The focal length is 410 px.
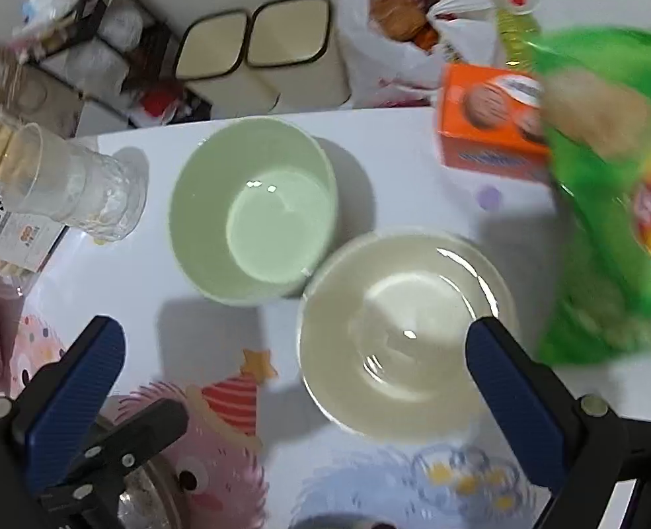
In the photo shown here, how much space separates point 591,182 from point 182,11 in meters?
1.090

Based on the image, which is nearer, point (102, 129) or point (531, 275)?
point (531, 275)

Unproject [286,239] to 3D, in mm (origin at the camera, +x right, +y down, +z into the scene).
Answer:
(-27, -17, 284)

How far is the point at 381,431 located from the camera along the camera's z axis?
19.8cm

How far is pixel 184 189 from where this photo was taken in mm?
252

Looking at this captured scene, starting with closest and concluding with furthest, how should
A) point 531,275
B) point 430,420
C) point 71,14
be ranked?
point 430,420, point 531,275, point 71,14

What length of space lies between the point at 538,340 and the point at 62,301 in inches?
16.59

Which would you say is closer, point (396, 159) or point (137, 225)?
point (396, 159)

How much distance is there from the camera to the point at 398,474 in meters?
0.240

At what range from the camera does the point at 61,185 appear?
0.253m

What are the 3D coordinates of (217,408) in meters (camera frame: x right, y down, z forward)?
(-0.079, 0.111, 0.286)

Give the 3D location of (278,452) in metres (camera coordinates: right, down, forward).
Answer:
(-0.031, 0.136, 0.267)

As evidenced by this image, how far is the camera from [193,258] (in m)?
0.253

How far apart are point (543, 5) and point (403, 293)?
1.186m

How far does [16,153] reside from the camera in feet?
0.828

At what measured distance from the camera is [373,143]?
0.271 metres

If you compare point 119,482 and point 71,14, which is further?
point 71,14

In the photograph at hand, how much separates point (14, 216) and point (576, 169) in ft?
1.464

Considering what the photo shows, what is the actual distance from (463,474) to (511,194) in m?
0.182

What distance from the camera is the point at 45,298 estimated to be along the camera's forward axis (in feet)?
1.205

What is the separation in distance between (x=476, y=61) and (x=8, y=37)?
4.657 ft

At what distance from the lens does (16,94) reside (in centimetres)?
103.6

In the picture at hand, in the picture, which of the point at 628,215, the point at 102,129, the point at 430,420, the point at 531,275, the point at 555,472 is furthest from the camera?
the point at 102,129
